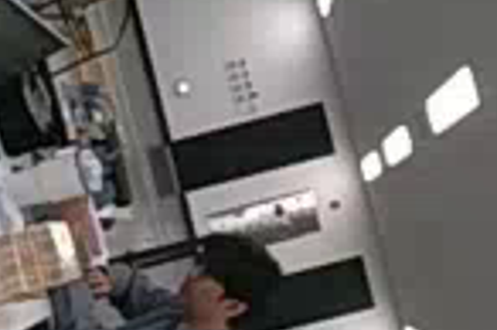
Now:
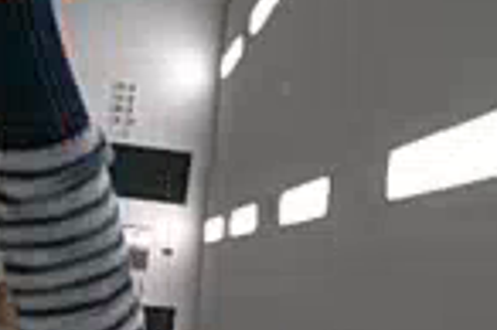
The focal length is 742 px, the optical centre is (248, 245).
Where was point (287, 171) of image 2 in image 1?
[424, 78]
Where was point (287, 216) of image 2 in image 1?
[440, 122]
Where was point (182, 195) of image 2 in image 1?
[327, 146]
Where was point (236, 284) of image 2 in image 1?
[412, 210]
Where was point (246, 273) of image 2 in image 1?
[419, 196]
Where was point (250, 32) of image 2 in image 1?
out of view
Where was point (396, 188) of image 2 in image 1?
out of view
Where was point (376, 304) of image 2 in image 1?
out of view
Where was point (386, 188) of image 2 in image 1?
out of view
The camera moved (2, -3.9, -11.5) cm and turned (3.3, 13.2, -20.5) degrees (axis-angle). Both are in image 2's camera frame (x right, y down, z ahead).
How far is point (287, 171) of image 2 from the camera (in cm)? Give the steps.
In image 1: (424, 78)
Lens distortion: small
With the camera's turn undone = (424, 78) rotated by (-3.3, -13.2, 20.5) degrees = (290, 166)
Shift in y = 166 - 171 = -5 px, too small to triangulate
Estimated depth ≈ 603.3 cm
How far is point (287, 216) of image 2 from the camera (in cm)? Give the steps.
In image 1: (440, 122)
Lens distortion: small
With the camera's turn undone = (440, 122) rotated by (-3.3, -13.2, 20.5) degrees = (290, 211)
Shift in y = 211 - 216 = -5 px, too small to triangulate
Estimated depth ≈ 588.6 cm
